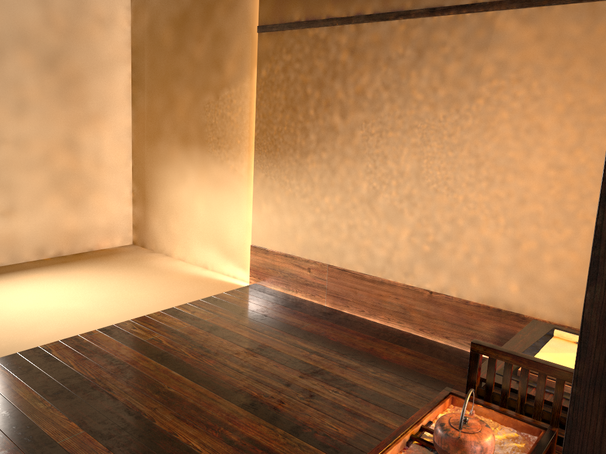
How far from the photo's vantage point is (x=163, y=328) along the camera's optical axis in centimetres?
333

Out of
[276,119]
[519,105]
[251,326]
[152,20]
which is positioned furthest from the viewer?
[152,20]

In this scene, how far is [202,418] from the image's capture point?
236cm

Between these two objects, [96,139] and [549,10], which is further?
[96,139]

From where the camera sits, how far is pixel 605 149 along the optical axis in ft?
8.70

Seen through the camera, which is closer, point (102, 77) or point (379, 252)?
point (379, 252)

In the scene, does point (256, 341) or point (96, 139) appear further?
point (96, 139)

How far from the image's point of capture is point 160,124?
5.02m

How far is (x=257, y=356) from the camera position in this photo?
301 centimetres

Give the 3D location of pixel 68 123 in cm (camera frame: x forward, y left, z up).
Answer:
(481, 215, 81)

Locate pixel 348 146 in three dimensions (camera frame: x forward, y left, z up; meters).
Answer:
(3.64, -0.31, 0.45)

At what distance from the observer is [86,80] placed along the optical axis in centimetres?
487

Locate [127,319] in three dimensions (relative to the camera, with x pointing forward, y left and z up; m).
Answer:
(3.59, 1.20, -0.74)

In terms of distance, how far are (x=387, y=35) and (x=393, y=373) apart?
208 cm

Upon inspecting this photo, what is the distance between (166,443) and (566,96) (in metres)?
2.56

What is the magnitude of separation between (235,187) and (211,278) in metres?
0.82

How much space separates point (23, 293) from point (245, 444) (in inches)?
101

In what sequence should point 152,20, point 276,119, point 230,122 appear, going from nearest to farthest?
point 276,119
point 230,122
point 152,20

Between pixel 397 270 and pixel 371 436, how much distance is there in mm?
1378

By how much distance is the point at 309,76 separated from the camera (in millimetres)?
3797

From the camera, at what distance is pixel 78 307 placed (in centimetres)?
374

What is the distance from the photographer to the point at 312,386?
2695 millimetres

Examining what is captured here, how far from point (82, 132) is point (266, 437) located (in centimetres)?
370
